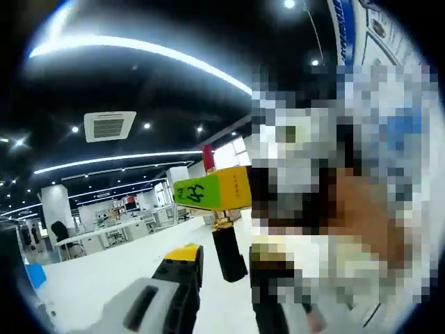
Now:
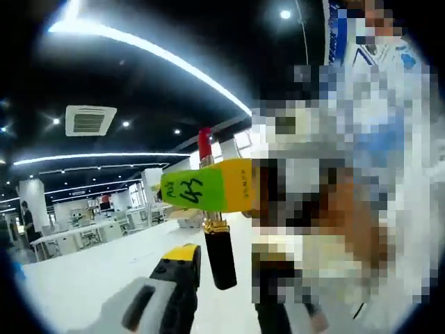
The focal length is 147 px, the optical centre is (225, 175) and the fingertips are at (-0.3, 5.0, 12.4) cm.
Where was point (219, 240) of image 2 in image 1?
[227, 237]
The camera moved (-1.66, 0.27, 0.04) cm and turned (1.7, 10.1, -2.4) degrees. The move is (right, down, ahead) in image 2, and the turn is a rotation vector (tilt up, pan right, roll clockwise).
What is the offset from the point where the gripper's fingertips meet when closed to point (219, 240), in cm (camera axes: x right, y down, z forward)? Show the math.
Match in image 1: (227, 237)
Lens distortion: small
With the camera's turn undone = (227, 237) rotated by (-1.7, -10.1, 2.4) degrees = (198, 243)
Shift in x = 198 - 219 = -21 px
Pixels from centre = 198 - 225 = -27 px
Depth = (focal length * move right - pixels from centre * move ahead) / shift = (147 * (-1.66) - (-27) * 0.04) / (-21) = (-244.02 - (-1.08)) / (-21) = -242.94 / (-21) = 11.6 cm
Right of the camera: about -0.5 cm
Down from the camera: about 5.5 cm
From the fingertips = (right, down, depth) - fingertips = (-0.5, 5.5, 11.6) - (-0.3, 5.0, 12.4) = (-0.2, 0.5, -0.8) cm
Would the fingertips close on that exact spot? yes
